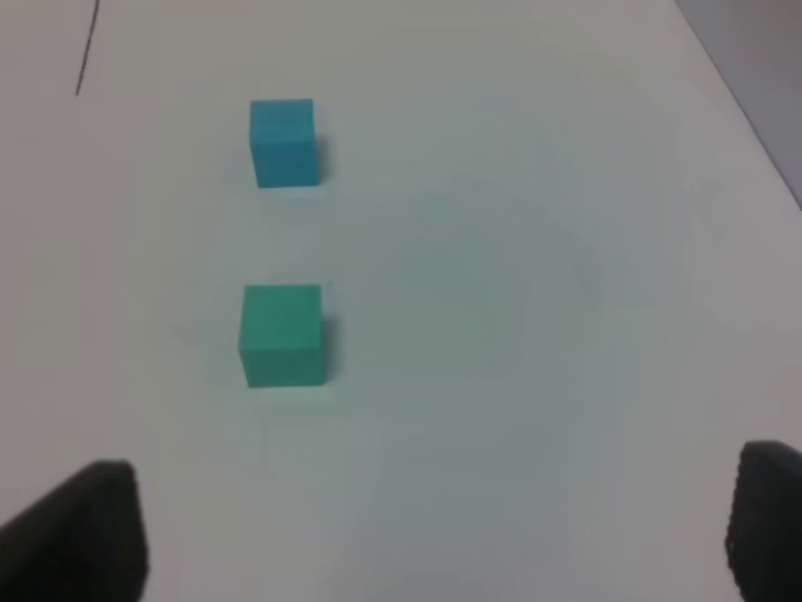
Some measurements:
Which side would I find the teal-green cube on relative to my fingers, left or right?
Left

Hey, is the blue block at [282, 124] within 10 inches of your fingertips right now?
No

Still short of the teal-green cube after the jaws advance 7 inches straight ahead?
Yes

